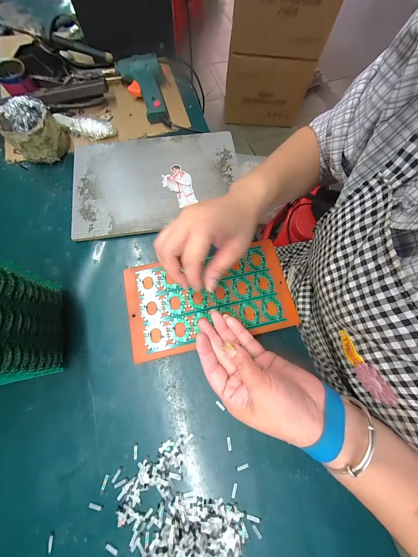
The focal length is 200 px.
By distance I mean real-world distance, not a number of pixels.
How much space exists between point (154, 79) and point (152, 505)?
0.692 m

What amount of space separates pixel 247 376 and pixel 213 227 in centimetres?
14.7

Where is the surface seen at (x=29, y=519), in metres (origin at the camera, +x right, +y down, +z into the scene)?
(-0.209, 0.281, 0.234)

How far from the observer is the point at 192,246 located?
19.8cm

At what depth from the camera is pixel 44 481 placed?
0.246m

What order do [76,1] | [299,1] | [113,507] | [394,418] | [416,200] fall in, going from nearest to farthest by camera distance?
1. [416,200]
2. [394,418]
3. [113,507]
4. [76,1]
5. [299,1]

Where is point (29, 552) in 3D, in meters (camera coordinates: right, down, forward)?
(-0.201, 0.307, 0.225)

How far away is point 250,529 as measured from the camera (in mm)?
233

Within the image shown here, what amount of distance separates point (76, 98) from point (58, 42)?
3.45 inches

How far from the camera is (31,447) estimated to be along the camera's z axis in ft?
0.836

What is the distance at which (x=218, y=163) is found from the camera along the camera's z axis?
14.72 inches

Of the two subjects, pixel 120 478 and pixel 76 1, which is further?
pixel 76 1

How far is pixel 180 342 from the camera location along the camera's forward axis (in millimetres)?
278

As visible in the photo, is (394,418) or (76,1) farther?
(76,1)

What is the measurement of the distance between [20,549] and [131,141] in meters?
0.591

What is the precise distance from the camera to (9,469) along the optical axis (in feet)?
0.812

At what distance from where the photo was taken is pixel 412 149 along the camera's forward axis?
171 millimetres

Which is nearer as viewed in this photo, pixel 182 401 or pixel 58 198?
pixel 182 401

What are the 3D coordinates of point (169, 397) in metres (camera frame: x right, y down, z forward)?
(-0.053, 0.161, 0.272)

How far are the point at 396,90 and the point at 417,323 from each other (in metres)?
0.193

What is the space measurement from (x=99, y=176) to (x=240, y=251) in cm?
30.7

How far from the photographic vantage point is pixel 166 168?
366mm

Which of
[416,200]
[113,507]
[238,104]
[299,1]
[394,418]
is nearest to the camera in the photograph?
[416,200]
